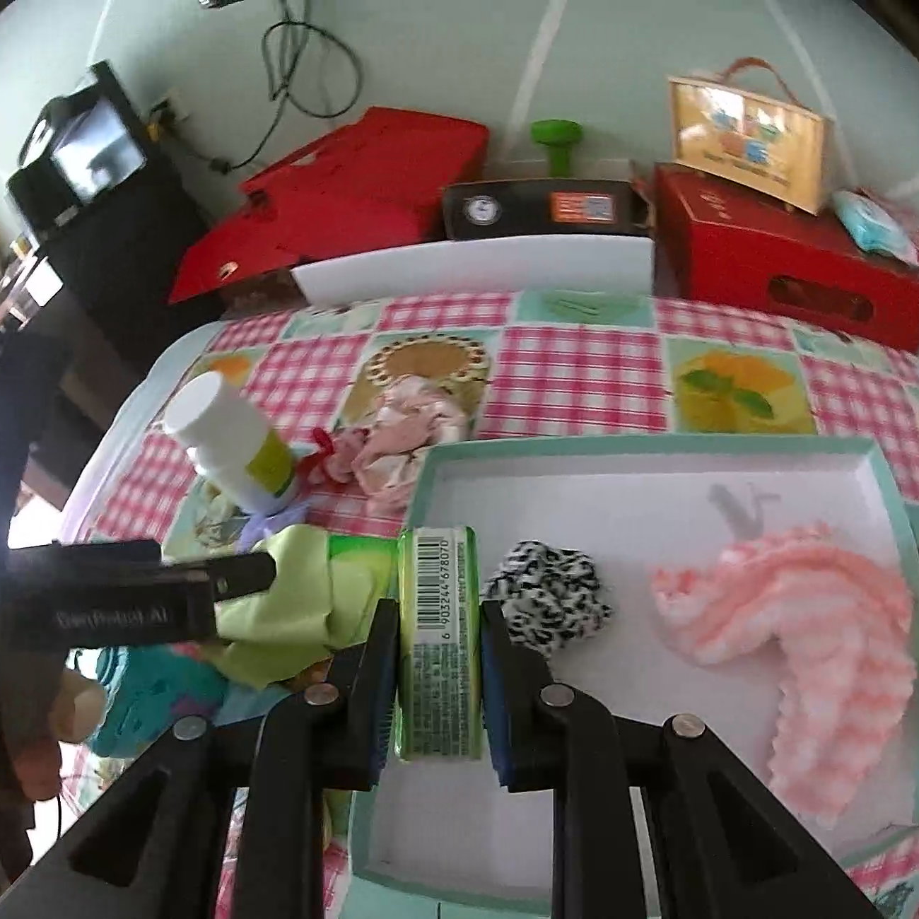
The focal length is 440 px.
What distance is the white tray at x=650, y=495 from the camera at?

0.219 m.

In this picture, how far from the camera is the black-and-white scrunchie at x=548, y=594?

0.180 m.

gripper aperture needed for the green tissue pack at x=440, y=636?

0.018 m.

